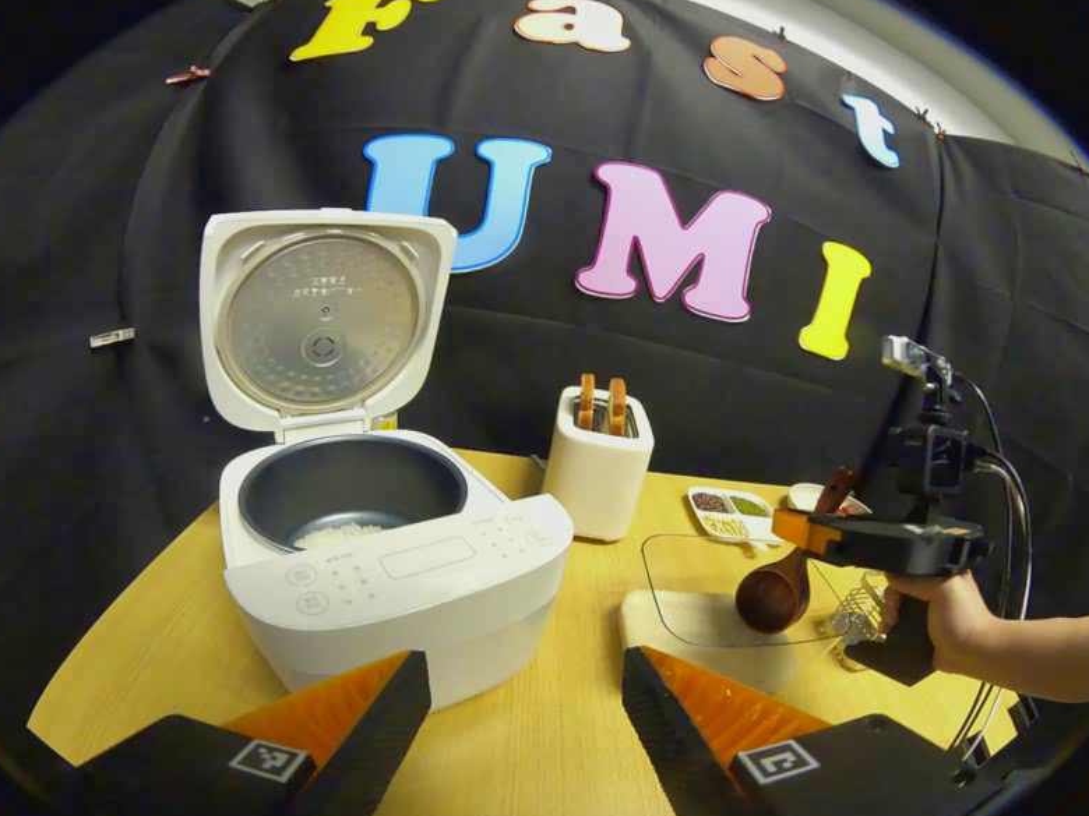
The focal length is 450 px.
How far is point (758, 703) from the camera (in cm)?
9.5
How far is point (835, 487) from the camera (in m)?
0.311
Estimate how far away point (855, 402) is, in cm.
79.9
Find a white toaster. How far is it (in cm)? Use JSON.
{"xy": [599, 467], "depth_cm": 52.0}
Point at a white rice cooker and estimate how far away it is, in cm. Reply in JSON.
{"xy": [401, 593], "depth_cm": 21.0}
